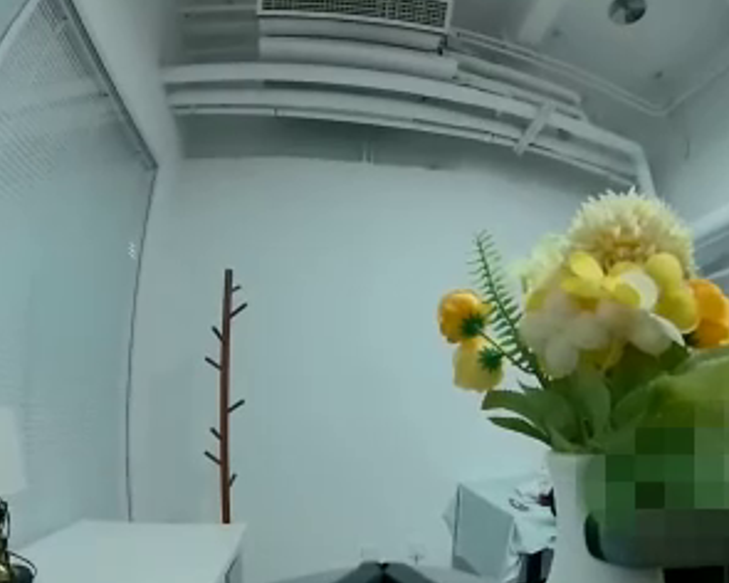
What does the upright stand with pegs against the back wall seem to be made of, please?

It seems to be made of reddish-brown wood.

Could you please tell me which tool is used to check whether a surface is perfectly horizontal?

A spirit level

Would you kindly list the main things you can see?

Flowers, vase, coat stand, white table, lamp, ceiling pipes, window blinds

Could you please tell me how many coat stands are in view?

There is one coat stand in view.

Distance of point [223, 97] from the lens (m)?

1.37 metres

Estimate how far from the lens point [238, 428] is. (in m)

1.40 metres

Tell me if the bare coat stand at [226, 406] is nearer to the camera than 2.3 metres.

Yes

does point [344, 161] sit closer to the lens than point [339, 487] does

No

